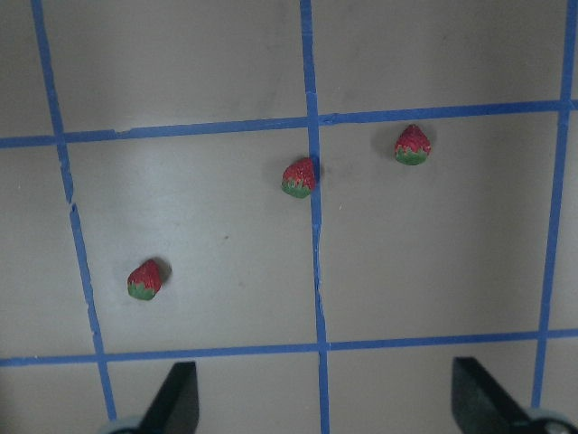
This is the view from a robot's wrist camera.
**From where the fingers are now, what move reaches the strawberry at (412, 146)? Give all three directions.**
Right by 3.7 inches, up by 3.9 inches and forward by 8.9 inches.

